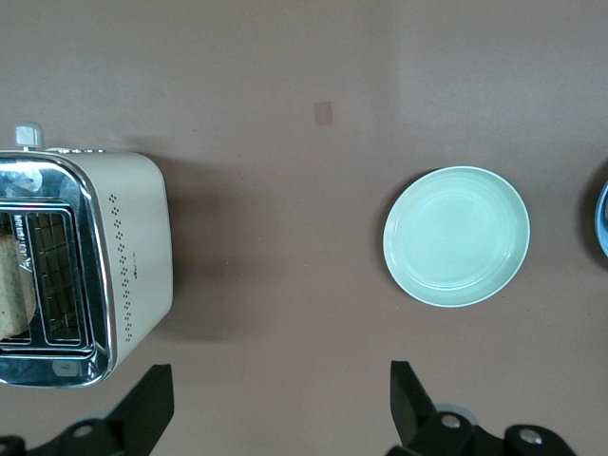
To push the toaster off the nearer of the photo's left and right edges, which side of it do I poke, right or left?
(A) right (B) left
(A) right
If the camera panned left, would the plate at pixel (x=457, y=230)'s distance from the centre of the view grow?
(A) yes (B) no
(A) yes
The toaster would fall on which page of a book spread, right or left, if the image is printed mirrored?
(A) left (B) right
(B) right
